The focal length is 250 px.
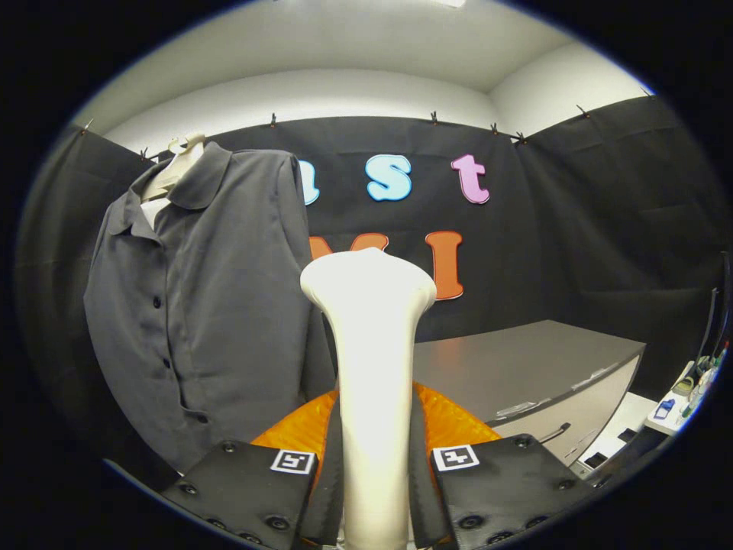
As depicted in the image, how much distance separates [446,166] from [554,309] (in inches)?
39.31

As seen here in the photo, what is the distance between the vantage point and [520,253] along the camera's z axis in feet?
3.512

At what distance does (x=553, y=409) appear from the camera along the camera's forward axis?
0.662ft

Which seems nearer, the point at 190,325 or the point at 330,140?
the point at 190,325

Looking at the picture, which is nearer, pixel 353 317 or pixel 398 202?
pixel 353 317

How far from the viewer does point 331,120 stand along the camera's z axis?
1.005 m

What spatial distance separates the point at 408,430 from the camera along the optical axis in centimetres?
9.1

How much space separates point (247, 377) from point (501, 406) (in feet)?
1.029

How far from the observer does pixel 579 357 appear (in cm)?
28.2

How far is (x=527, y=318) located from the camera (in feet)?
3.487

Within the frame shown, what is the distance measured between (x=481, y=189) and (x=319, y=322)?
112.0cm

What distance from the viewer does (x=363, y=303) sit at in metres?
0.135

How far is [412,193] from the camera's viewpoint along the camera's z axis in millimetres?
1021

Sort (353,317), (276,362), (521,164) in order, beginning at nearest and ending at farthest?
(353,317) < (276,362) < (521,164)

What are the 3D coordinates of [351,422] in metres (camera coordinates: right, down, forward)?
(-0.008, 0.076, 0.095)

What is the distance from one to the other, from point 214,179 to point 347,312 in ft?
1.057

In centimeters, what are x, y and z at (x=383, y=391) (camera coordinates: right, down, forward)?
(0.8, 6.2, 10.5)

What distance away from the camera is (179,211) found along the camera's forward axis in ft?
0.916

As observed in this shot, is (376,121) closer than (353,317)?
No

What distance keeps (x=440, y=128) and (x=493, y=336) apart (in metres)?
1.221

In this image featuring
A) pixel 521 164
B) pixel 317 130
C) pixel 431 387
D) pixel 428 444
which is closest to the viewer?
pixel 428 444

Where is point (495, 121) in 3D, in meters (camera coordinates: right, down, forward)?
(1.111, -1.593, 1.586)

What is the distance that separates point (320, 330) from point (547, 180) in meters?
1.405
